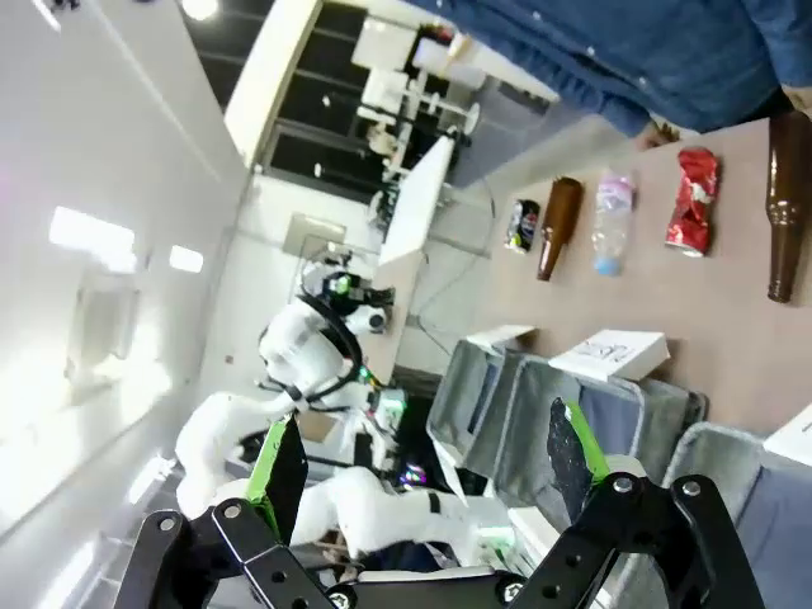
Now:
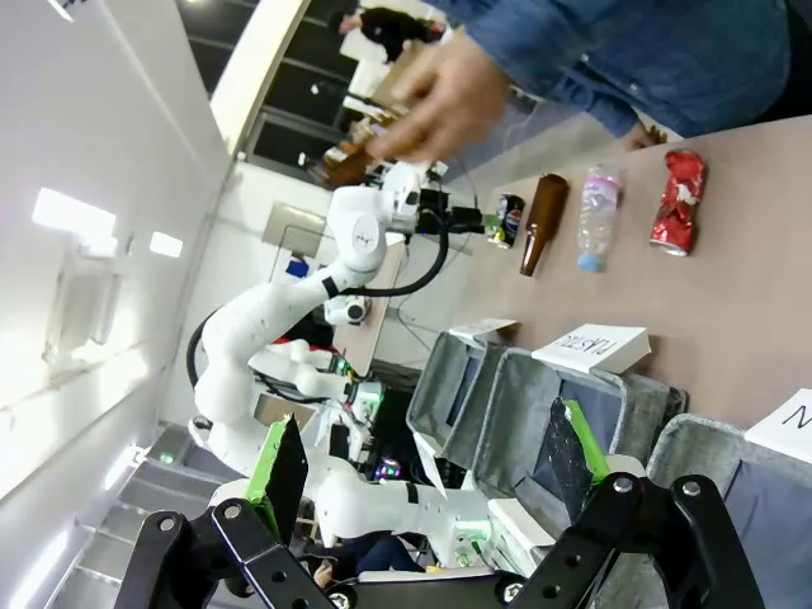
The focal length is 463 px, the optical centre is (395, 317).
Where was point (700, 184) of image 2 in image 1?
[715, 182]
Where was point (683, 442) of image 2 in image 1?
[702, 450]
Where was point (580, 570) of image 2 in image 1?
on the gripper
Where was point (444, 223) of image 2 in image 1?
moved
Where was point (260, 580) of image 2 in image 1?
on the gripper
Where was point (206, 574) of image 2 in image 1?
on the gripper
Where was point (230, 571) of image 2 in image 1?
on the gripper
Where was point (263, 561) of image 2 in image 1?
on the gripper
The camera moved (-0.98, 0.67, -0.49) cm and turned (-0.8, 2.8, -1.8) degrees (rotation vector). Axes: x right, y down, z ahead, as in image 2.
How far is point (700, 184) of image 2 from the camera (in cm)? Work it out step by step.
Same point in image 1: (715, 182)
Lens distortion: too large to triangulate
Estimated depth ≈ 41.5 cm
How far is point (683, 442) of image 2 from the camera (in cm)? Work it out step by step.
Same point in image 1: (702, 450)
Lens distortion: too large to triangulate
Estimated depth ≈ 31.5 cm
